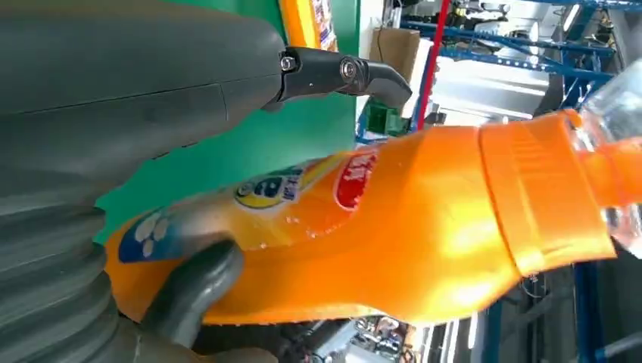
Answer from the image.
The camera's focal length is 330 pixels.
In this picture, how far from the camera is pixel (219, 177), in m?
Around 0.445 meters
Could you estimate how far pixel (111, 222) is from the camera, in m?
Around 0.296 meters
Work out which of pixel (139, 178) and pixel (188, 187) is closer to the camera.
Pixel (139, 178)
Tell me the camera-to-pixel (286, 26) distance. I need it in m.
Around 0.452 meters
